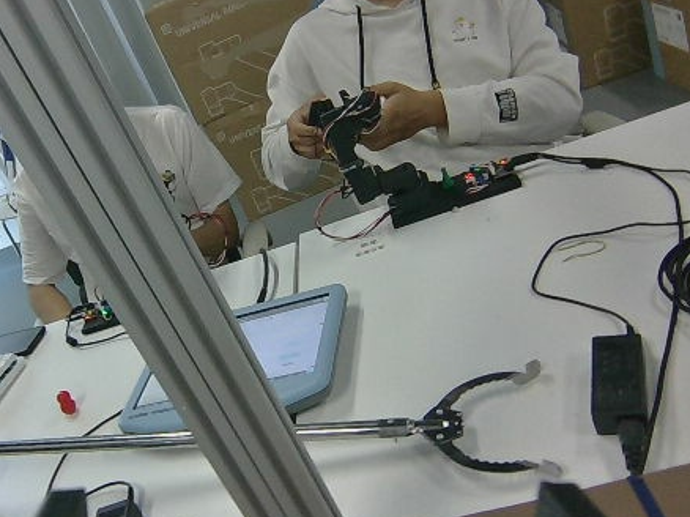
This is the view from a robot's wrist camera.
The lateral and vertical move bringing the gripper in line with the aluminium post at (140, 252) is 8.0 centimeters left and 1.7 centimeters up.
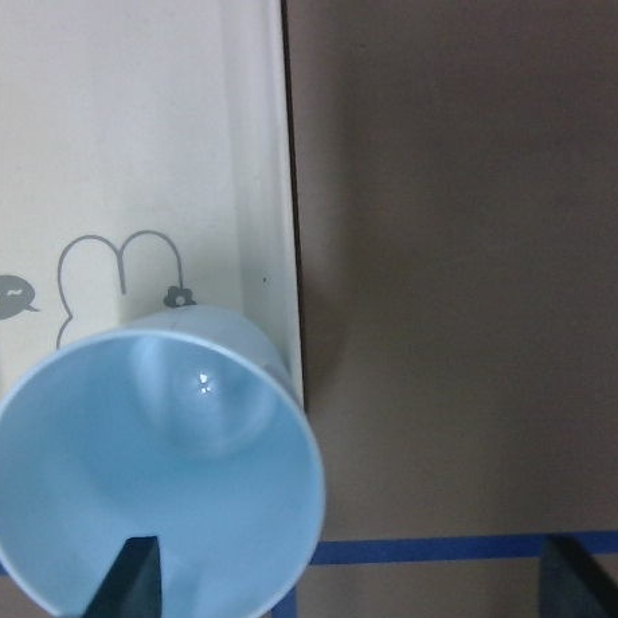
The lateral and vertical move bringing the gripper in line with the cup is 6.2 centimeters left and 0.4 centimeters up.
